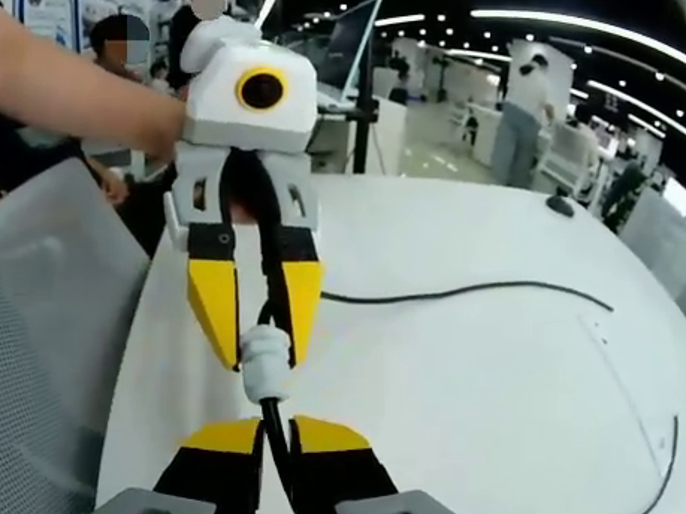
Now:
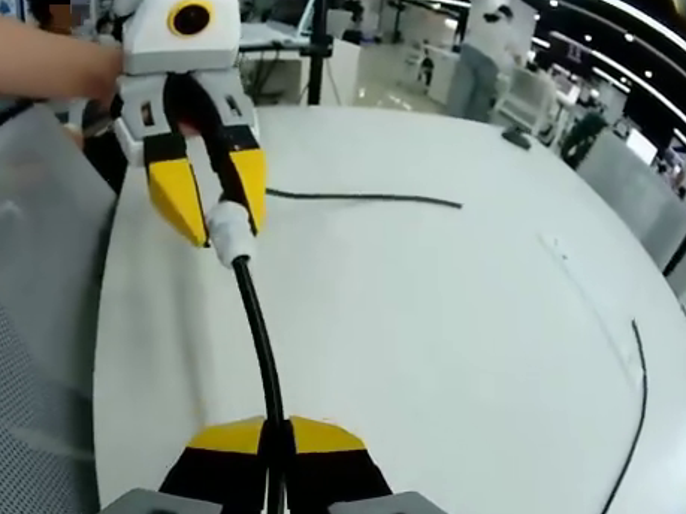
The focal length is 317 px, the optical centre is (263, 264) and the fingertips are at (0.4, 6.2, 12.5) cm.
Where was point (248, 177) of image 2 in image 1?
[299, 295]
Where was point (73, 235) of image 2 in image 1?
[103, 289]
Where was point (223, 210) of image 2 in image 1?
[262, 334]
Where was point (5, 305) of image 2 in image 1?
[30, 338]
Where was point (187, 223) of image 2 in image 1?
[219, 343]
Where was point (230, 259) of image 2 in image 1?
[259, 397]
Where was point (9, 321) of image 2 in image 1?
[32, 353]
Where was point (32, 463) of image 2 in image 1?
[36, 487]
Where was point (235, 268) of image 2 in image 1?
[262, 405]
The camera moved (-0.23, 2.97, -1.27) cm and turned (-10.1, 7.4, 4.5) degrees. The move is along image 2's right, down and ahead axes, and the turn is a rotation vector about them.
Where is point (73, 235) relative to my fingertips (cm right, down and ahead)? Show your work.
Match in image 1: (103, 289)
Lens distortion: too large to triangulate
Estimated depth ≈ 28.2 cm
Right of the camera ≈ -19.3 cm
Down from the camera ≈ -3.0 cm
From the fingertips = (right, down, depth) - fingertips = (-19.3, -3.0, 28.2) - (0.4, 6.2, 12.5) = (-19.7, -9.2, 15.7) cm
Between the fingers? no
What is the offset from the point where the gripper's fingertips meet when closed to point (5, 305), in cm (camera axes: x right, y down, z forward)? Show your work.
Match in image 1: (30, 338)
Lens distortion: too large to triangulate
Estimated depth ≈ 18.2 cm
Right of the camera ≈ -19.8 cm
Down from the camera ≈ 3.2 cm
From the fingertips = (right, down, depth) - fingertips = (-19.8, 3.2, 18.2) - (0.4, 6.2, 12.5) = (-20.2, -3.0, 5.7) cm
Between the fingers? no
